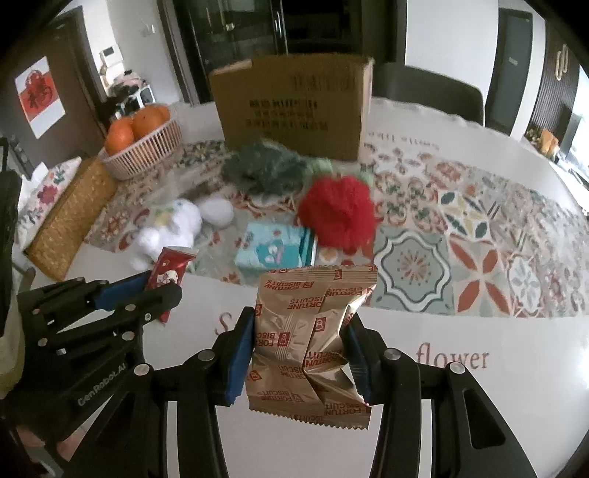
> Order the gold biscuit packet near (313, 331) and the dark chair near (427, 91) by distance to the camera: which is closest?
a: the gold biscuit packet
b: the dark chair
a
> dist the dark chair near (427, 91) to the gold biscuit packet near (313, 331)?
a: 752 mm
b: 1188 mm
a
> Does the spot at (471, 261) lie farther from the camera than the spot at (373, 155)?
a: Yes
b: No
b
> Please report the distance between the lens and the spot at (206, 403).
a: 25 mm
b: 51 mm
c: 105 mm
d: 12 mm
b
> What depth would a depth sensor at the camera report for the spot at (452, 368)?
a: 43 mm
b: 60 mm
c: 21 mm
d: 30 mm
b
